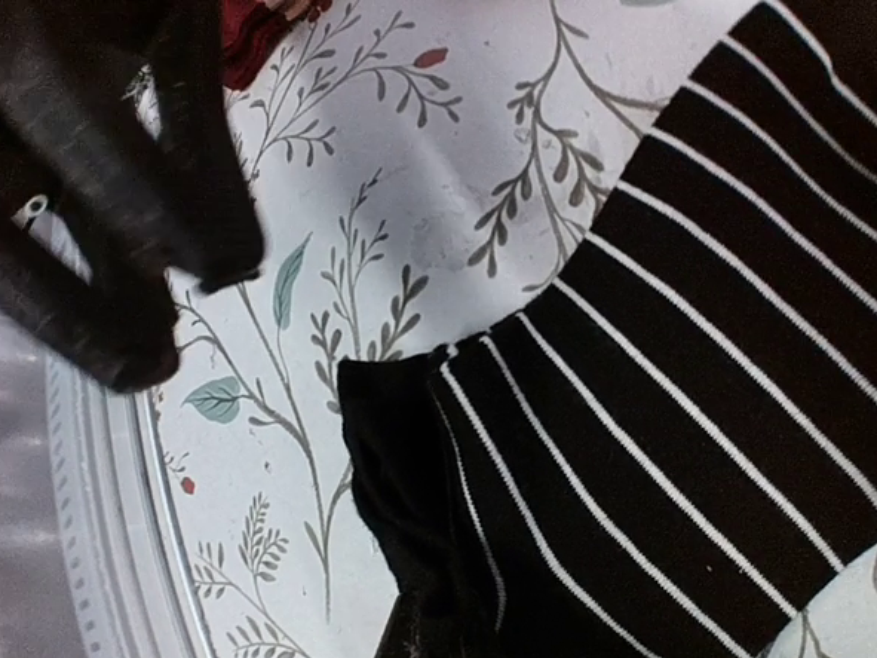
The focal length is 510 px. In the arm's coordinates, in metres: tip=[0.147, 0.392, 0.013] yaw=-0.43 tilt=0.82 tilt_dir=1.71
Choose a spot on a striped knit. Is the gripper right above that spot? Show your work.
Striped knit: pixel (674, 441)
Where the gripper would land: (455, 604)
Error right in the picture ≈ 0.046 m
Error up in the picture ≈ 0.031 m
Picture right, in the arm's axes = (cos(yaw), sin(yaw)) = (cos(-0.43), sin(-0.43)) = (0.909, -0.417)
Picture up, in the arm's axes = (-sin(yaw), cos(yaw)) = (0.417, 0.909)
Move = error right × picture right + error up × picture up = 0.046 × (0.909, -0.417) + 0.031 × (0.417, 0.909) = (0.055, 0.009) m
New position = tip + move = (0.147, 0.392) + (0.055, 0.009) = (0.202, 0.401) m
Distance to move = √(0.055² + 0.009²) = 0.056 m
Lined up (within 0.02 m)? 0.056 ≥ 0.02, so no
